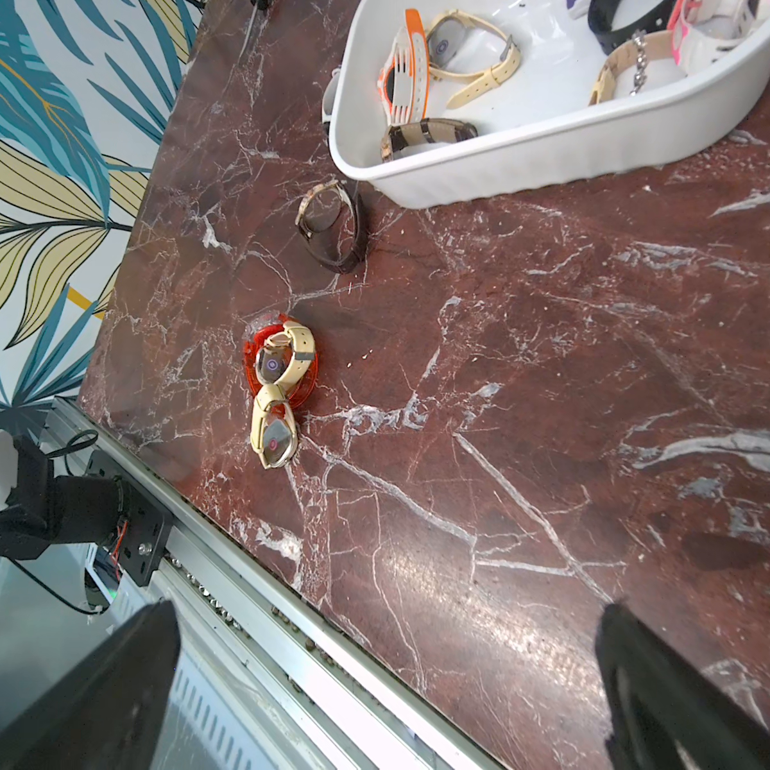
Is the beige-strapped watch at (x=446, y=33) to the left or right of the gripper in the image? right
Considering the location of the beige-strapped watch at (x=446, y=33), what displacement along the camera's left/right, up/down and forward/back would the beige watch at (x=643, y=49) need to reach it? 90 millimeters to the left, 74 millimeters up, 89 millimeters forward
